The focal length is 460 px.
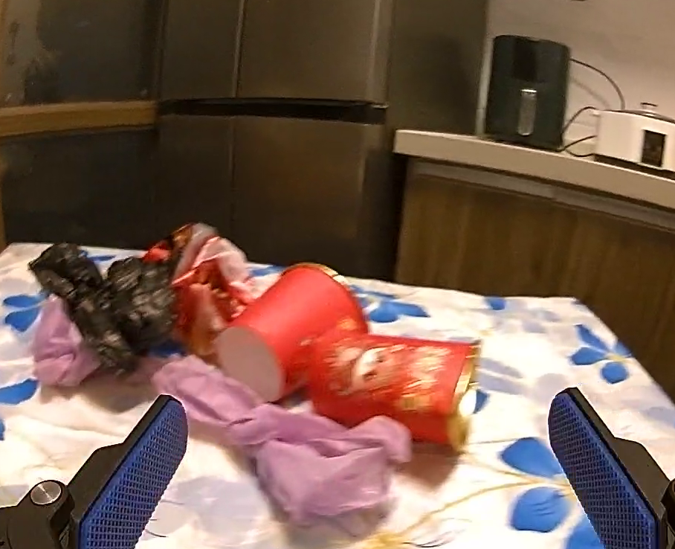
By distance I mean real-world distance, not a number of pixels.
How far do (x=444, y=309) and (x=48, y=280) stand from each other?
1.177 feet

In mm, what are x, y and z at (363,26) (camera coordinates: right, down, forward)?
(44, -474, 775)

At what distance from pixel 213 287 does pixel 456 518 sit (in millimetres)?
215

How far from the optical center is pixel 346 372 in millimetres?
225

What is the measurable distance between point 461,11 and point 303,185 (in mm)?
677

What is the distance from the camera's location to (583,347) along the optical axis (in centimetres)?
39.1

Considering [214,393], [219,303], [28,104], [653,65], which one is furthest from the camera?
[653,65]

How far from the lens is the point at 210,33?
0.996 metres

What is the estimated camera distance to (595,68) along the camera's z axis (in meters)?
1.091

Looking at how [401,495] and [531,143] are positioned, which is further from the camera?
[531,143]

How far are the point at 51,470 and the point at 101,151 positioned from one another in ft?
3.906

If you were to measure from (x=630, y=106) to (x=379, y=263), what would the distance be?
0.895m

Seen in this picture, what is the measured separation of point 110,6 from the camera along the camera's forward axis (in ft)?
3.352

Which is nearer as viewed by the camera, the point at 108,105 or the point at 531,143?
the point at 531,143

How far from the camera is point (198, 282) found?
0.285 metres

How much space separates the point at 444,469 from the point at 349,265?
2.412 feet

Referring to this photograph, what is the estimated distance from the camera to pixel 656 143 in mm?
813

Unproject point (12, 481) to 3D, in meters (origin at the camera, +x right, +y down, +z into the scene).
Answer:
(-0.165, 0.102, 0.166)

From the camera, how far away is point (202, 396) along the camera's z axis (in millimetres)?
225

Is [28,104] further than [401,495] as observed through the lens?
Yes

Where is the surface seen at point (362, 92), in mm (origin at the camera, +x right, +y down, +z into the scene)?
(44, -346, 816)

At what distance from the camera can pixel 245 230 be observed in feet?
3.523

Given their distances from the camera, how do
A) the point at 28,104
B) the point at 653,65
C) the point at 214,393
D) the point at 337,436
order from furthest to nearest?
the point at 653,65, the point at 28,104, the point at 214,393, the point at 337,436
